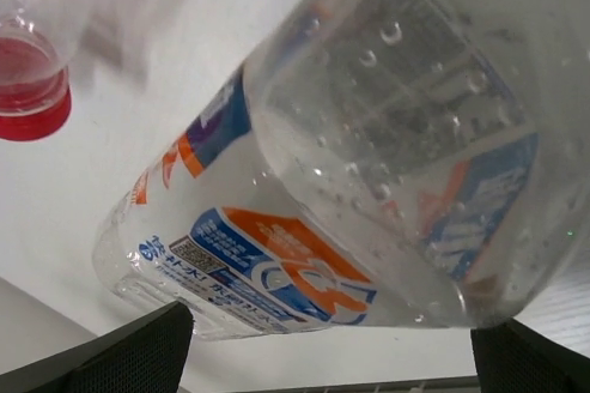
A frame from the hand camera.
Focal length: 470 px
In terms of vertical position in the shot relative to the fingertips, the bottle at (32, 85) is further up.
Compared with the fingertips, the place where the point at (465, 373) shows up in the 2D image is lower.
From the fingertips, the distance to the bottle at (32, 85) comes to 12 centimeters.
